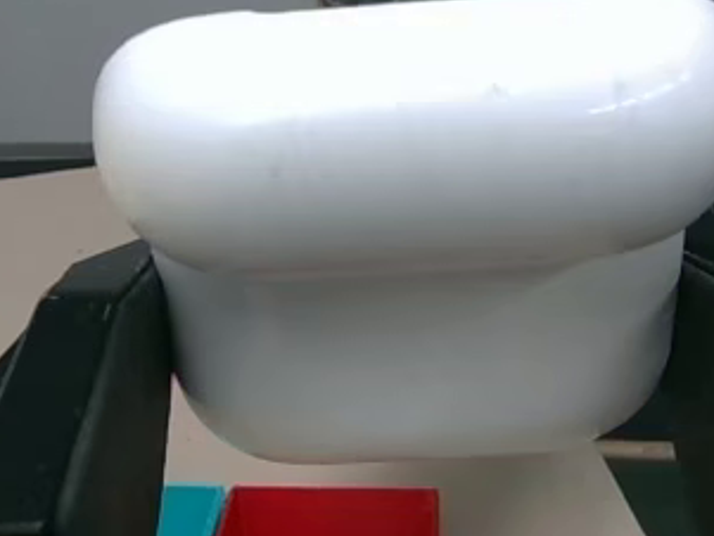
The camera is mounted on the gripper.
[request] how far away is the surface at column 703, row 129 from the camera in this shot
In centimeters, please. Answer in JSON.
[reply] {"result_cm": 7.1}
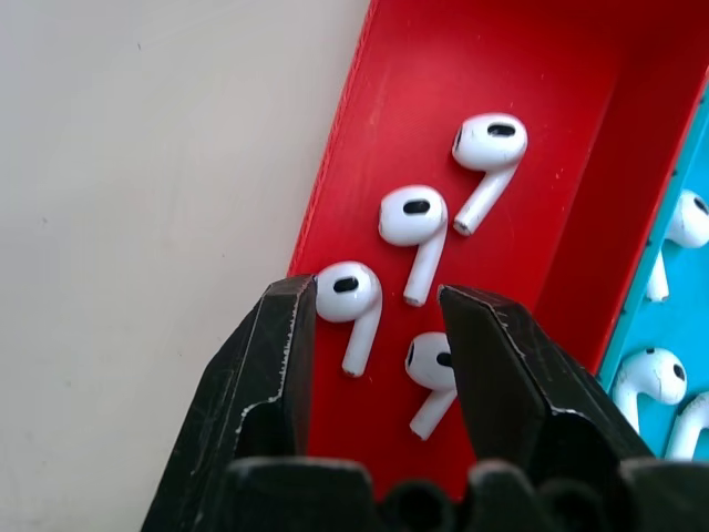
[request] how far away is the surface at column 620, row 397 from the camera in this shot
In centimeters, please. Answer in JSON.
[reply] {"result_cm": 12.8}
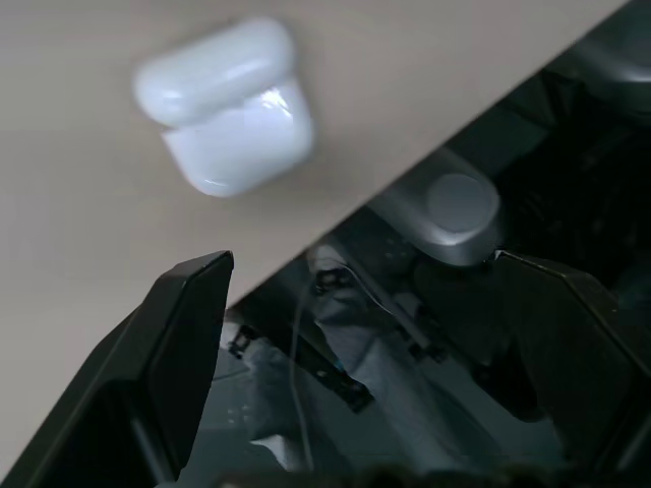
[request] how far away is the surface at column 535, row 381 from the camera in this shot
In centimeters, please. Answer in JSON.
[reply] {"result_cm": 8.4}
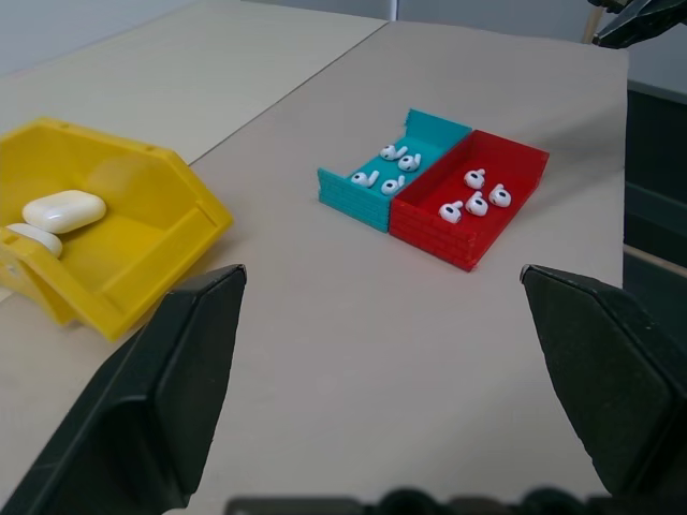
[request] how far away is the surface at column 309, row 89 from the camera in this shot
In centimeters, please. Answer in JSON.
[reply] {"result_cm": 53.4}
